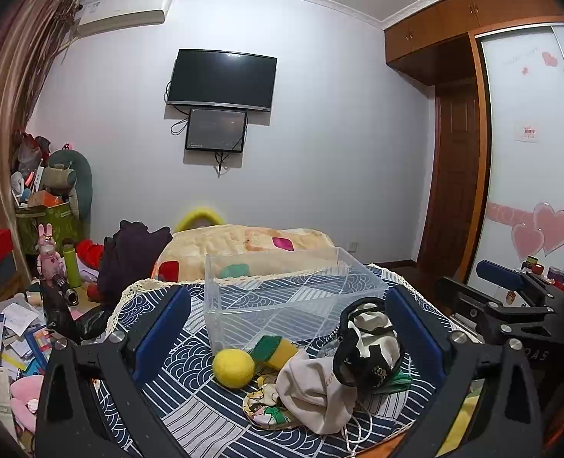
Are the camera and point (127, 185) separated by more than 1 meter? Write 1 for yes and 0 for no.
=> 1
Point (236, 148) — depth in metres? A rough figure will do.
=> 1.5
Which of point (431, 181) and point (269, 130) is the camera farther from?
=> point (431, 181)
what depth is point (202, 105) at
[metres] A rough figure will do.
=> 1.4
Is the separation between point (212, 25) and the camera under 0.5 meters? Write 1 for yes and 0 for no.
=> 0
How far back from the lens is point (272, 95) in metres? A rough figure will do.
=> 1.5
